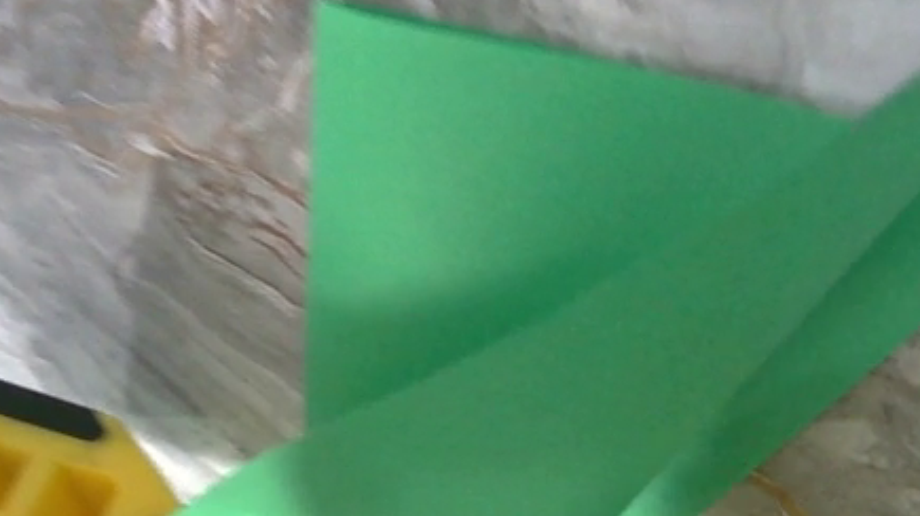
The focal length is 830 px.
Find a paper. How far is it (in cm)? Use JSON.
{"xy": [601, 278], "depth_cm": 9.5}
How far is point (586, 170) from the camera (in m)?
0.09
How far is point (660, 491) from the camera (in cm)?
9.8
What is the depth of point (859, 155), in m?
0.07
